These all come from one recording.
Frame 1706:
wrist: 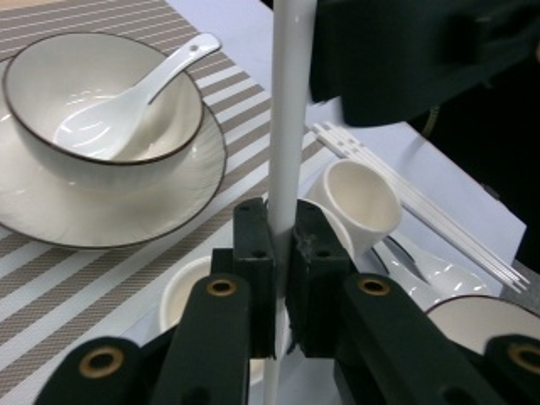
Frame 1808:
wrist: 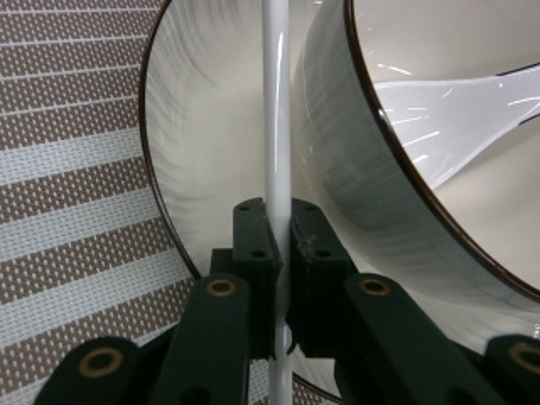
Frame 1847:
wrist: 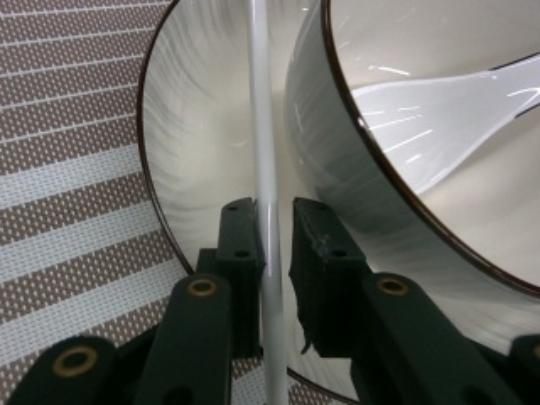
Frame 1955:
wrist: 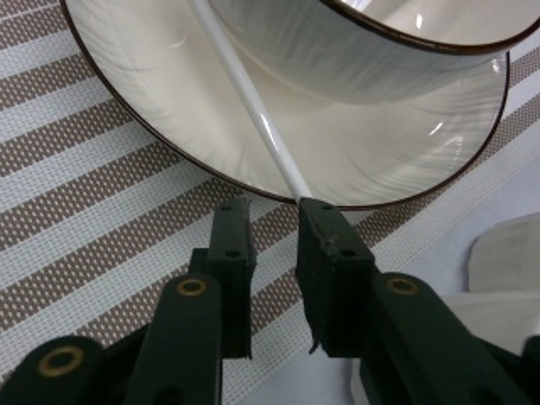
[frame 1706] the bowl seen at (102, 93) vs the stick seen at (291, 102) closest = stick
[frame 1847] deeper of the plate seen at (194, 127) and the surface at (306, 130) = plate seen at (194, 127)
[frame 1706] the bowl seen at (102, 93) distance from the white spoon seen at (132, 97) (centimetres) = 2.9
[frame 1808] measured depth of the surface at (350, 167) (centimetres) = 8.6
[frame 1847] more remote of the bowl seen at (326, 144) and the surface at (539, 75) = surface at (539, 75)
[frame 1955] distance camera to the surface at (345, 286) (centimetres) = 7.3
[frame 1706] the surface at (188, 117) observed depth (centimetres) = 25.4
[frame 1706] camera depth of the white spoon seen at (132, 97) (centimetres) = 24.6
